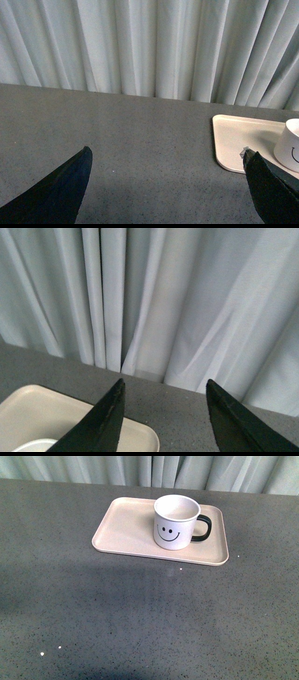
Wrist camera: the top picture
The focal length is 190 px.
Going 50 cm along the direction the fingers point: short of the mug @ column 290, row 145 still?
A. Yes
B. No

B

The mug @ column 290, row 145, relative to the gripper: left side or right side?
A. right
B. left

A

